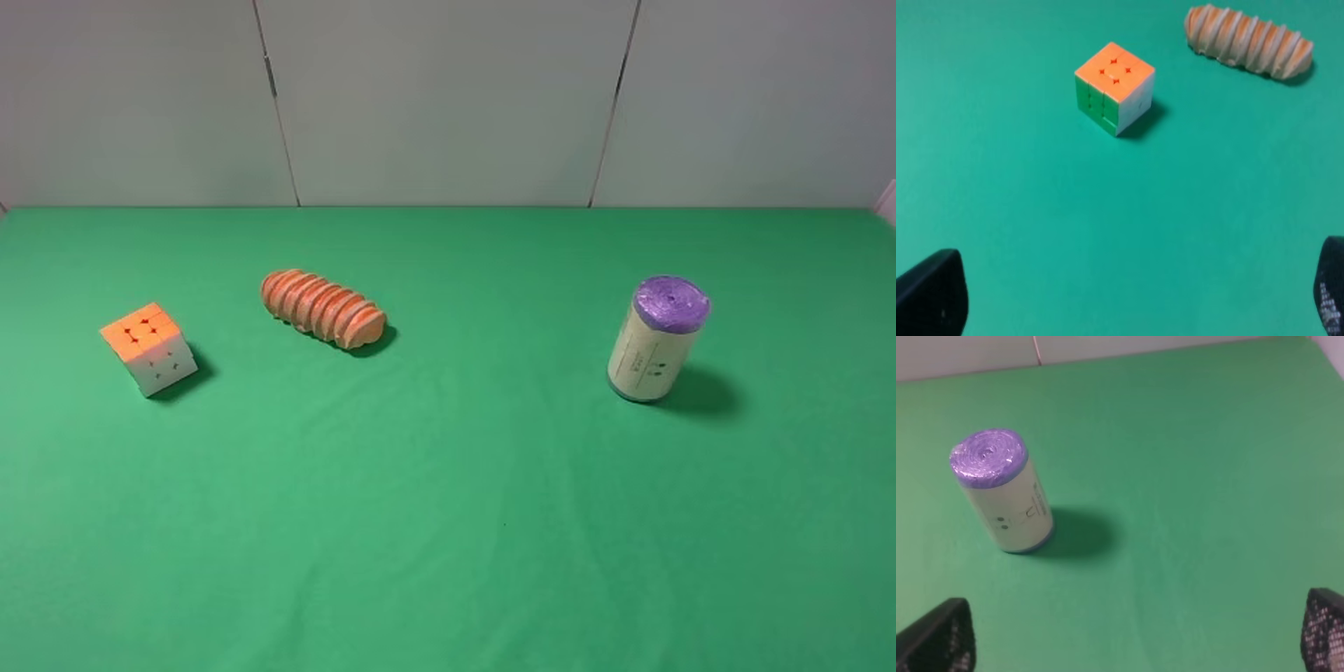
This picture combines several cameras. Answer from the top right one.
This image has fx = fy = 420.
Query: fingers to the cube at (1114, 87) how far
(in centimetres) Return JSON.
Result: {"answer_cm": 29.3}
